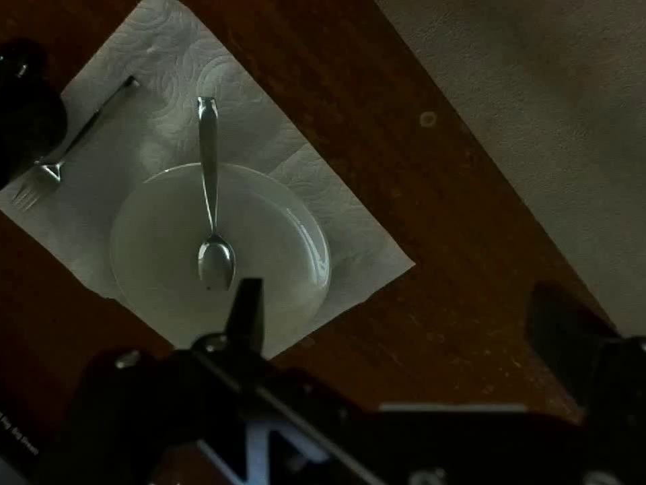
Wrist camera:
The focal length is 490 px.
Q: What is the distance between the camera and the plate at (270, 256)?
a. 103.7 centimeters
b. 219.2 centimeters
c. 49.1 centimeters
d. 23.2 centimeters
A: c
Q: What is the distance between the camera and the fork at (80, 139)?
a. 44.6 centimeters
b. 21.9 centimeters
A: a
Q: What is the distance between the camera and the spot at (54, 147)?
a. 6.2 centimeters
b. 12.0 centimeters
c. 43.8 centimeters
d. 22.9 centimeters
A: c
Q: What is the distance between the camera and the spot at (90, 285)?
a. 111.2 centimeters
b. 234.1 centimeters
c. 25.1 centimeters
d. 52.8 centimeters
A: d
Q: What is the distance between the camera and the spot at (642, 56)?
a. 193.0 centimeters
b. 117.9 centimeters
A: b
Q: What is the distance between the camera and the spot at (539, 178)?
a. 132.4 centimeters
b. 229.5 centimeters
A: a
